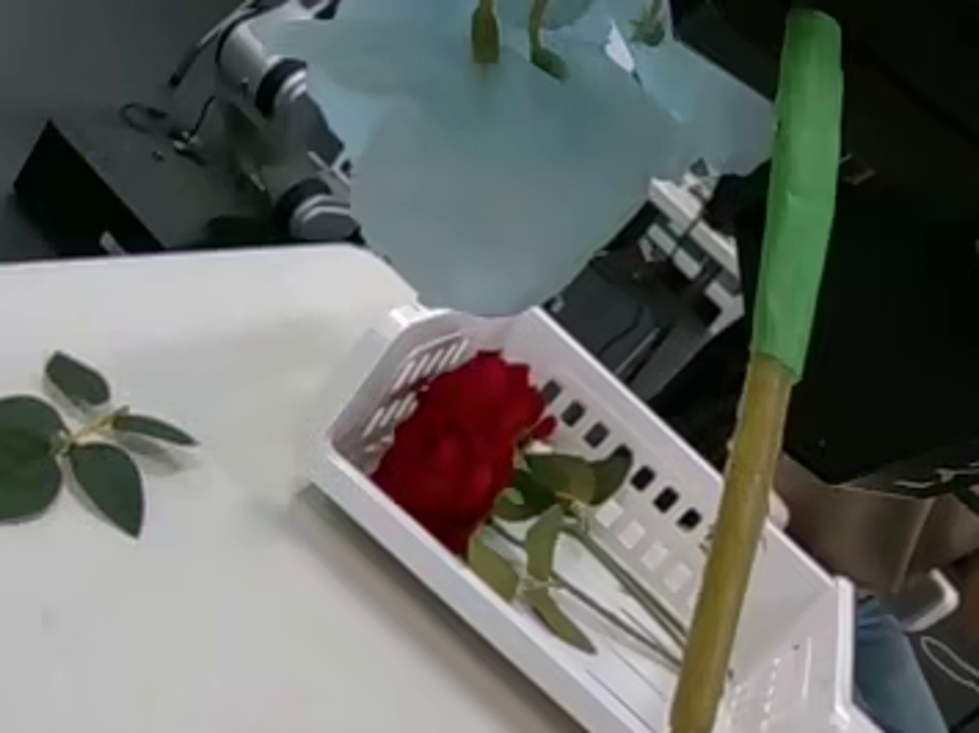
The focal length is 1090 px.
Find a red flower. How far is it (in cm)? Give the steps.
Position in the image: (461, 445)
Edges: (416, 407), (511, 474)
Size in the image = √((511 - 416)² + (474 - 407)²) = 116 px
Real size ≈ 7.5 cm
Distance = focal length × real size / size in the image = 1090 × 7.5 / 116 = 70.5 cm
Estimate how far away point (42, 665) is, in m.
0.44
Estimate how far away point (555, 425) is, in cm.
86.1
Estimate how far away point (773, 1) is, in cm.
9.5
